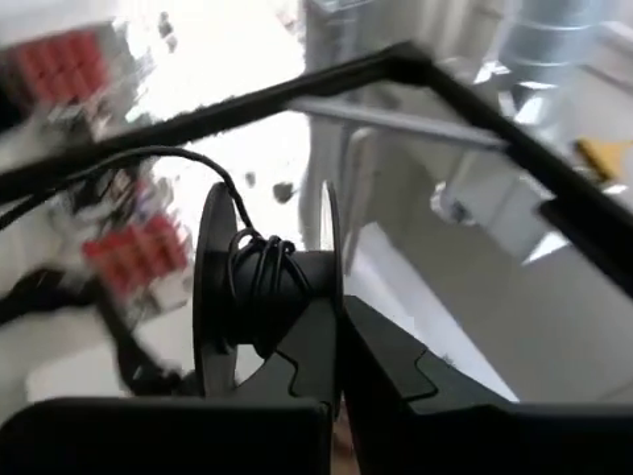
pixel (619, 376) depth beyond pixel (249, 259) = 2.19 m
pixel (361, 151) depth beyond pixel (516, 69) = 1.30 m
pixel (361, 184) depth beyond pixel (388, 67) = 2.37 m
